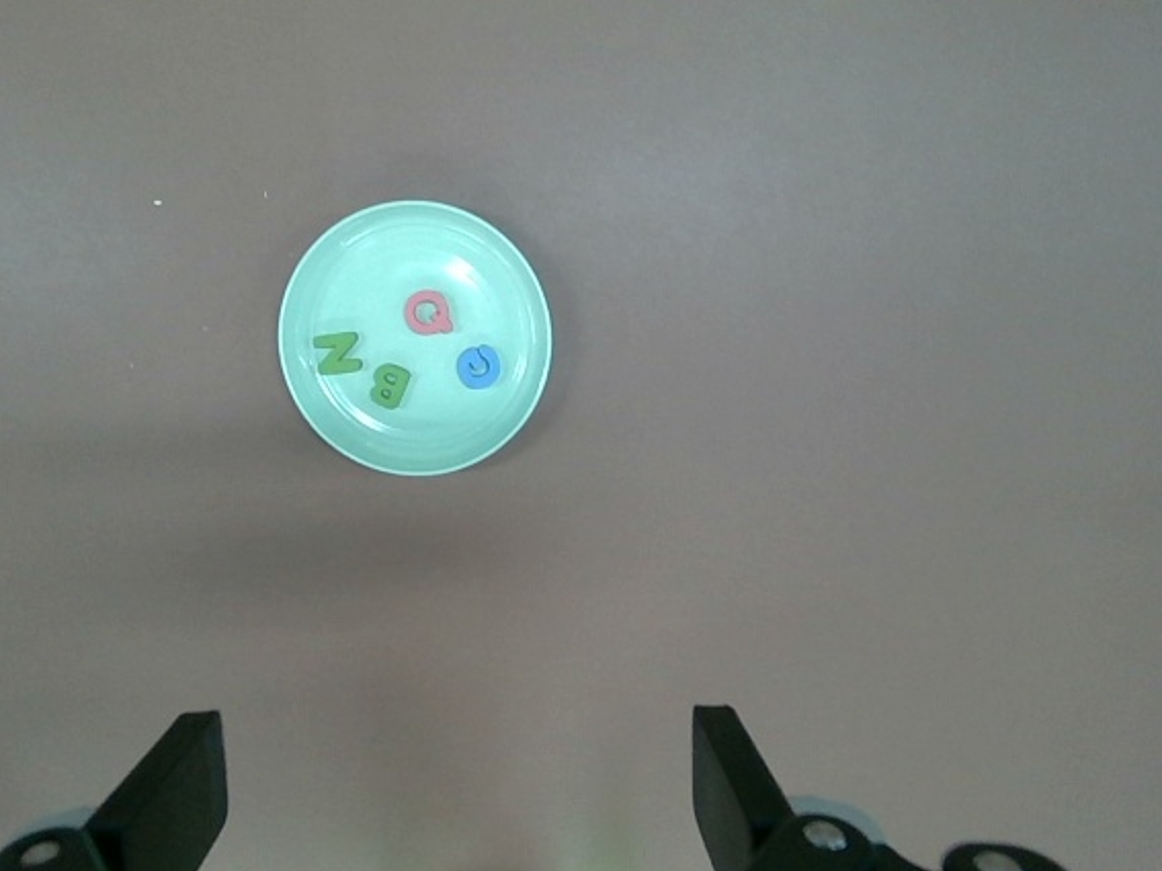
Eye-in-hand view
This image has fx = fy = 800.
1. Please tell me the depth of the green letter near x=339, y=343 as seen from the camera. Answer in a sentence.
The range from the camera to the green letter near x=339, y=343 is 59 centimeters.
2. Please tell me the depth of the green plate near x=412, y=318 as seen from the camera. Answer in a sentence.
The range from the camera to the green plate near x=412, y=318 is 59 centimeters.
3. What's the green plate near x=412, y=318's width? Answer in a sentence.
To fit around the green plate near x=412, y=318, the fingers should spread 20 centimeters.
